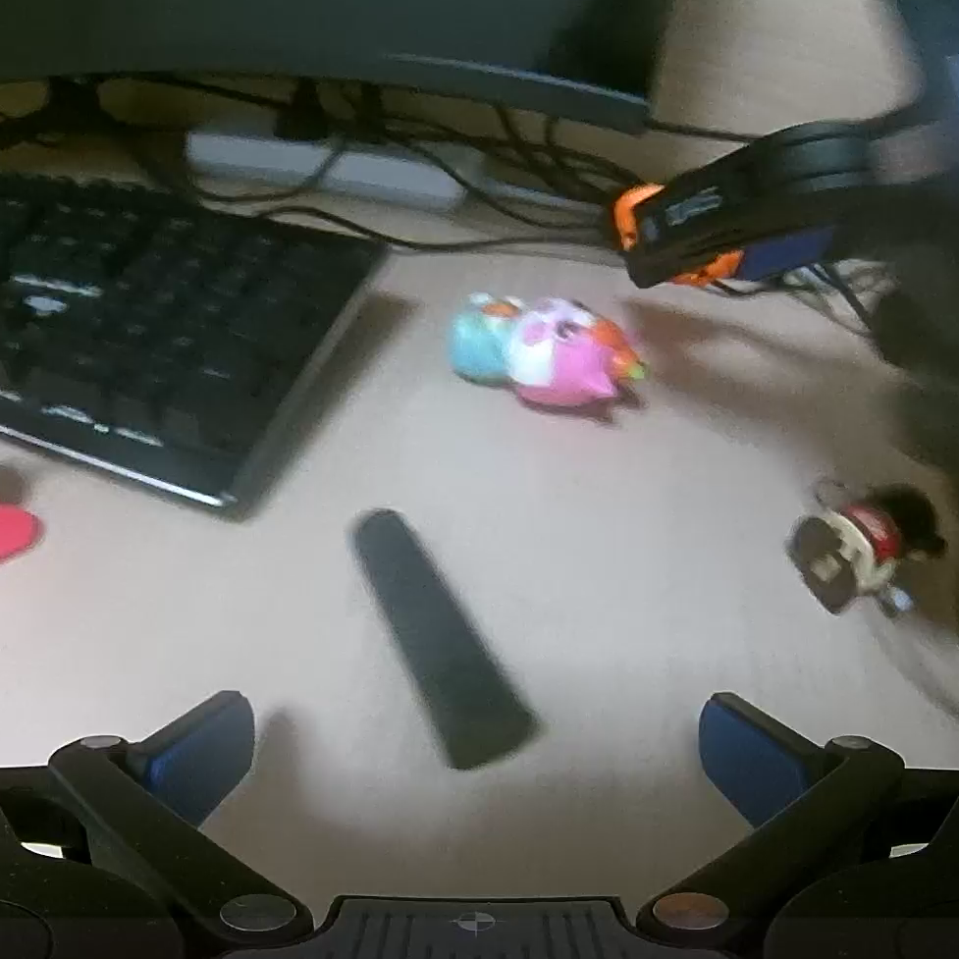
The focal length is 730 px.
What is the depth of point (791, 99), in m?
0.375
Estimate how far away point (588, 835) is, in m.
0.157
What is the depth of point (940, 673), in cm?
20.8
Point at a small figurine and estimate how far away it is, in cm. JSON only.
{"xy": [560, 353], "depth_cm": 25.1}
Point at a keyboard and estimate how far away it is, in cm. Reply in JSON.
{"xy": [146, 336], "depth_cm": 21.2}
